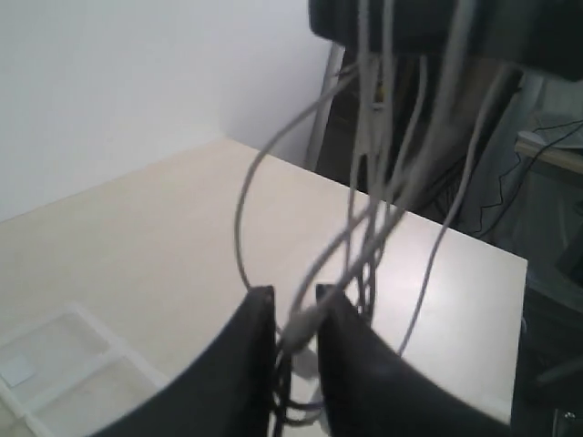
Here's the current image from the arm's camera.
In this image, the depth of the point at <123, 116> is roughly 77.1 centimetres.
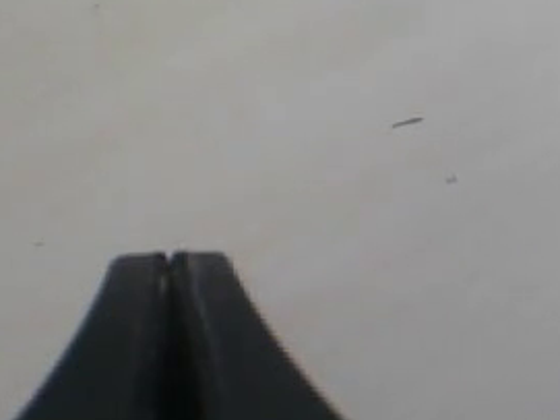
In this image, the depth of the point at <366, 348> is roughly 39.2 centimetres.
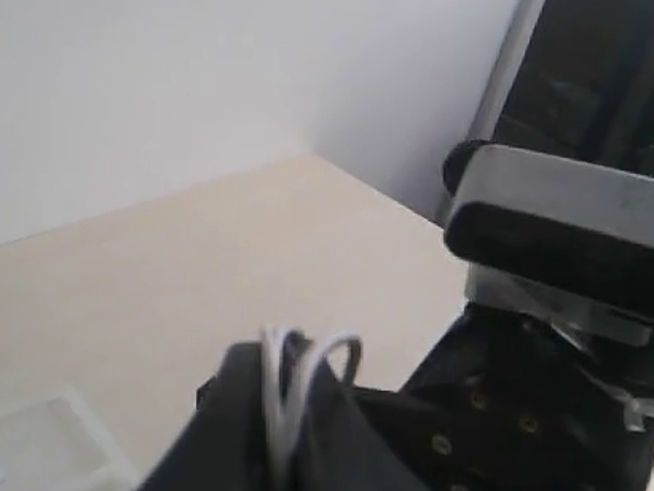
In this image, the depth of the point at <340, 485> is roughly 7.9 centimetres.
